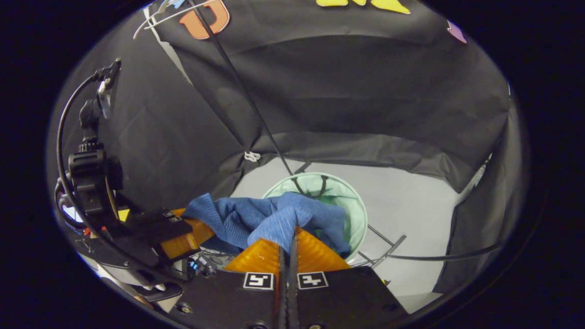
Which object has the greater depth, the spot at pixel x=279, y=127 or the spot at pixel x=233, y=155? the spot at pixel x=233, y=155
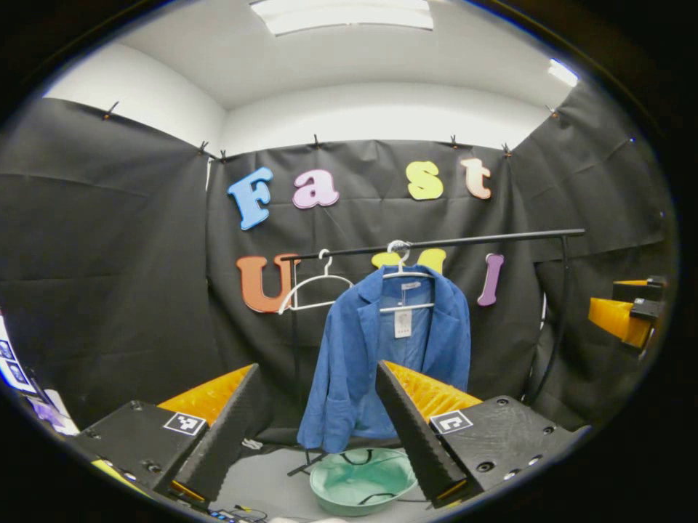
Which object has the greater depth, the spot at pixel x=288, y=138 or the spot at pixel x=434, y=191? the spot at pixel x=288, y=138
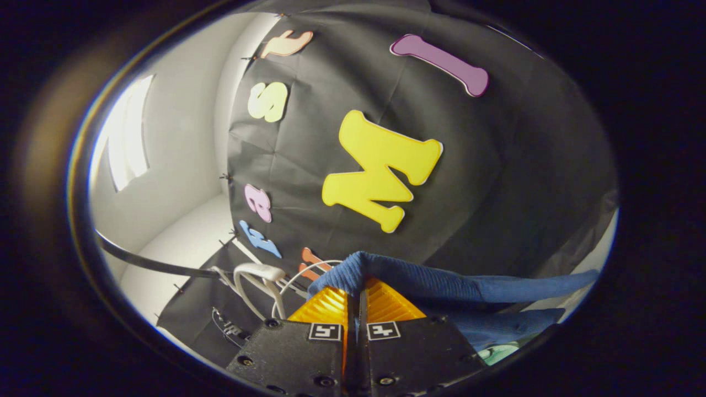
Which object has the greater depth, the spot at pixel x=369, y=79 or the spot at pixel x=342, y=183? the spot at pixel x=342, y=183
